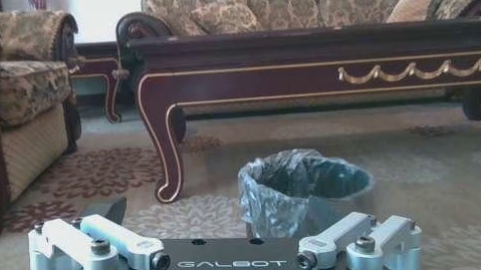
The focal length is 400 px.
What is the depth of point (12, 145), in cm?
123.1
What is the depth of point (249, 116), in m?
2.399
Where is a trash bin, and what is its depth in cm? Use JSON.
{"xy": [287, 199], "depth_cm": 59.5}
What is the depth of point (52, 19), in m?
1.739
